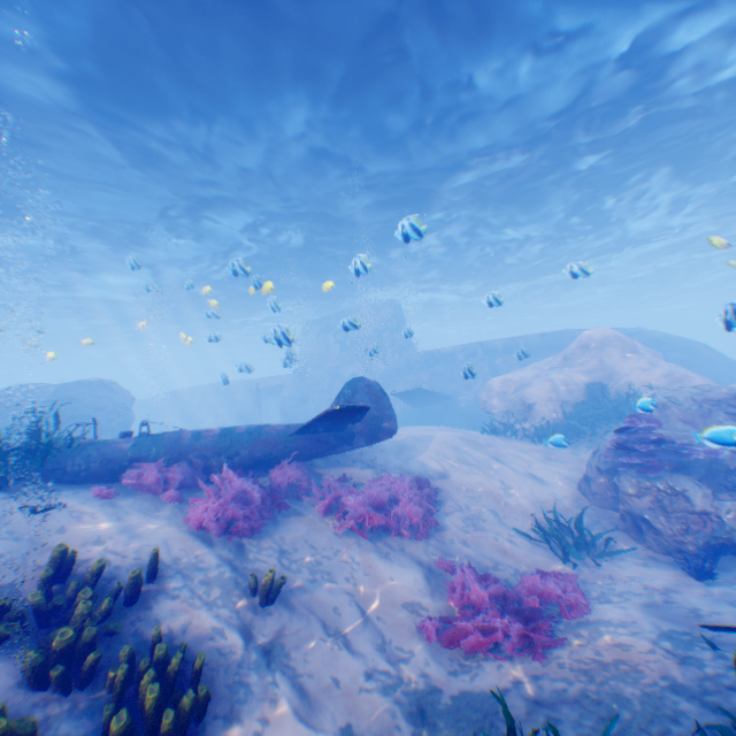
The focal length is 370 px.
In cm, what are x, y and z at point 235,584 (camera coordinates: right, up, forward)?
(-199, -324, 550)

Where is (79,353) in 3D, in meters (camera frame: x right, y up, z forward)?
(-40.07, 2.00, 51.19)

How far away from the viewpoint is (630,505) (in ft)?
27.8

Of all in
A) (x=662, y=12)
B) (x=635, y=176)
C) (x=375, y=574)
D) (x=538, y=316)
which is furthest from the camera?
(x=538, y=316)

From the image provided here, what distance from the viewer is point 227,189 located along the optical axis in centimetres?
1512

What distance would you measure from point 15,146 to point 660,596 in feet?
66.5

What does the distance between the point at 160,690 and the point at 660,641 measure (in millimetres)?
6007

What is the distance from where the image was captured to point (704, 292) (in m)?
48.1

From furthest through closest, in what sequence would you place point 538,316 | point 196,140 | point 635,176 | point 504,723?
point 538,316 → point 635,176 → point 196,140 → point 504,723

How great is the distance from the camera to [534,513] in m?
9.47

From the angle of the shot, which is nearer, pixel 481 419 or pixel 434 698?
pixel 434 698

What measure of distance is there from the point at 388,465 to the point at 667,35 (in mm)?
13860

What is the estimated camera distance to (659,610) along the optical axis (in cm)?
565

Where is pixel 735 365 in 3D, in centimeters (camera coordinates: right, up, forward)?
(2217, 17, 2220)

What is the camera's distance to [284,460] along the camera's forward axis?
8.80 metres

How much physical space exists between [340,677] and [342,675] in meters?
0.04

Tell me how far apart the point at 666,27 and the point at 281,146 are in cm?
1138

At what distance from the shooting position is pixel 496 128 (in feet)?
42.4

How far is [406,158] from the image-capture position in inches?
557

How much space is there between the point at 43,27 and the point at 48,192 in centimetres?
794

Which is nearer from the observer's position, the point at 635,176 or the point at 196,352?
the point at 635,176

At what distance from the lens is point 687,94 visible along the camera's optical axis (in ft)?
39.9

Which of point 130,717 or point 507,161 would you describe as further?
point 507,161
